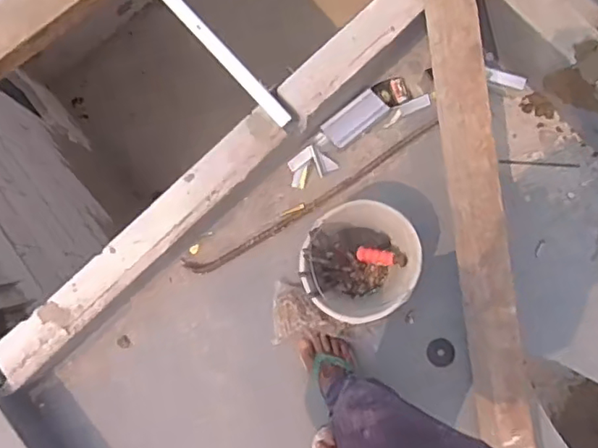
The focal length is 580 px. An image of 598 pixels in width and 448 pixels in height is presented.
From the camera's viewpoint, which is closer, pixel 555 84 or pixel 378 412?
pixel 378 412

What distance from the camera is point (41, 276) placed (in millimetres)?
1824

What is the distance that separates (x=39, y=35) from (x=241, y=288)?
0.860 m

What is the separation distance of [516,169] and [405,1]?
1.576 ft

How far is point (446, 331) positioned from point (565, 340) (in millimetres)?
270

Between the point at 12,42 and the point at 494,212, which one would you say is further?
the point at 12,42

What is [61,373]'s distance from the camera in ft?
4.260

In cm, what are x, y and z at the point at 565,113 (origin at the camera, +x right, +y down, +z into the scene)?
(63.1, -26.1, 133.2)

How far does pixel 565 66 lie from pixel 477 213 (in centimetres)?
38.9

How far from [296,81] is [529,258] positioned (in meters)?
0.674

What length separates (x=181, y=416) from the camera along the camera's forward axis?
1.304 meters

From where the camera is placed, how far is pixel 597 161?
134.0 cm

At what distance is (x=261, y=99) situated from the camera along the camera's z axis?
1.210 meters

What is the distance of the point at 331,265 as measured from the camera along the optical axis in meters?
1.252

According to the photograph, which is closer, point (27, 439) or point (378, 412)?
point (378, 412)

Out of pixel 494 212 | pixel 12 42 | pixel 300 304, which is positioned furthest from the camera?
pixel 12 42

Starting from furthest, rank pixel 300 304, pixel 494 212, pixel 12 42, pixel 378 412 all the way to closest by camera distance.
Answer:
pixel 12 42 → pixel 300 304 → pixel 494 212 → pixel 378 412

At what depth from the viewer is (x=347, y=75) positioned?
1.242m

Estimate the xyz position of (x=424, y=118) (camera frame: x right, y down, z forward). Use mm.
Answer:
(304, -256, 1364)

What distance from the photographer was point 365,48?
48.31 inches

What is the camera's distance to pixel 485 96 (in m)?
1.098

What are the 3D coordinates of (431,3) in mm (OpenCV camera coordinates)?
(276, -458, 1154)

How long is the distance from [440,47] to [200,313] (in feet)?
2.571
